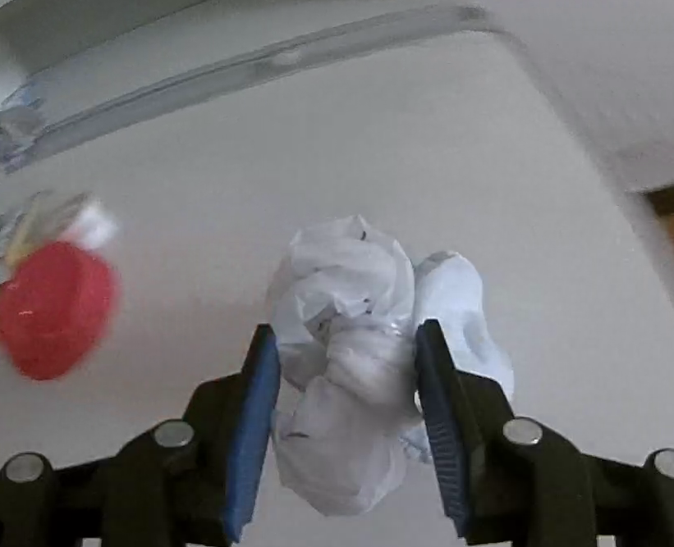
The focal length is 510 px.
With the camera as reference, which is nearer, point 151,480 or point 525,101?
point 151,480

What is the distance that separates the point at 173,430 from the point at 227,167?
0.23m

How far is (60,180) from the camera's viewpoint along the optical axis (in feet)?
1.09

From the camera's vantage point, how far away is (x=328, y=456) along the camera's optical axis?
9.9 centimetres

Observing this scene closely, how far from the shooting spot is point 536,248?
20.8 cm

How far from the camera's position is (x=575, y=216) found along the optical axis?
0.21m

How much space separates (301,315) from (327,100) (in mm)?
230

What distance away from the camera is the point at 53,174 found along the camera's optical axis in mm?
339

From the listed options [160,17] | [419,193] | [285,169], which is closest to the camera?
[419,193]

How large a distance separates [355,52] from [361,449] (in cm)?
30.0

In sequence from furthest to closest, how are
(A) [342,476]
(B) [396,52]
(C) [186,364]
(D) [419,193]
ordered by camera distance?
(B) [396,52]
(D) [419,193]
(C) [186,364]
(A) [342,476]

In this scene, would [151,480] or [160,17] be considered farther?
[160,17]

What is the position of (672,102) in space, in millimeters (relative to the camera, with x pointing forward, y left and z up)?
(688, -578, 277)

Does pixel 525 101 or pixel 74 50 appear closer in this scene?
pixel 525 101

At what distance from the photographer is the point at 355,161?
10.49 inches

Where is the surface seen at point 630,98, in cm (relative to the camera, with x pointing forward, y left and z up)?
(67.6, -47.3, 27.0)

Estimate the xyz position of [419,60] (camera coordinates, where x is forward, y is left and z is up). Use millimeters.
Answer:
(309, -55, 140)

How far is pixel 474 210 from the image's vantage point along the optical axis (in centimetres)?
22.8

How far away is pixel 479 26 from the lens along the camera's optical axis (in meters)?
0.32

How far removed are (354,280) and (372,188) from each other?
0.493 feet

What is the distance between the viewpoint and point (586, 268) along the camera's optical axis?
0.20 metres

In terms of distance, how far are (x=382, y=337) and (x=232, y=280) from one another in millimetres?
148

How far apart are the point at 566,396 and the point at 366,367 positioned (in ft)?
0.36
